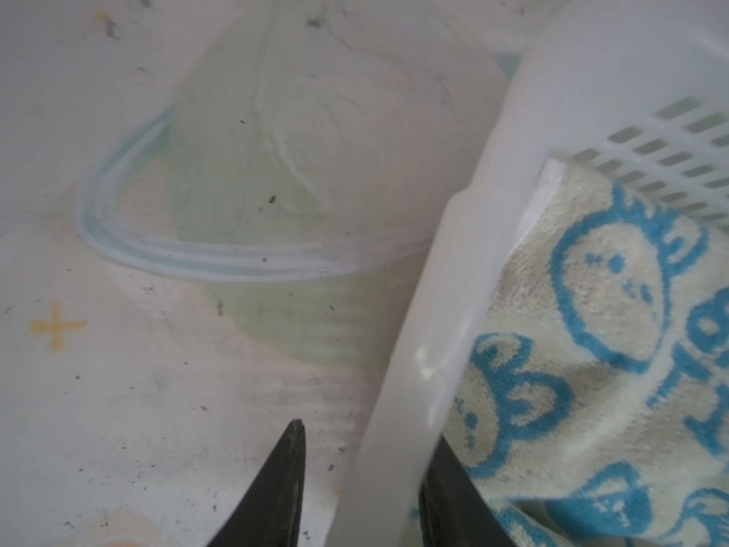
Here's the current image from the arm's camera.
the spot at pixel (603, 307) distance to camera (m) = 0.110
the spot at pixel (562, 256) / the spot at pixel (276, 383) distance (m) = 0.148
camera-to-spot at pixel (276, 383) distance (m) = 0.172
shallower of the spot at pixel (68, 63) and the spot at pixel (246, 508) = spot at pixel (246, 508)
dist the spot at pixel (229, 113) to the spot at pixel (100, 107) (m) = 0.059
est. distance the spot at pixel (246, 508) to the spot at pixel (68, 63) (m) = 0.194
the spot at pixel (562, 256) observed depth (m) = 0.108
sensor-to-spot at pixel (100, 107) distance (m) = 0.144
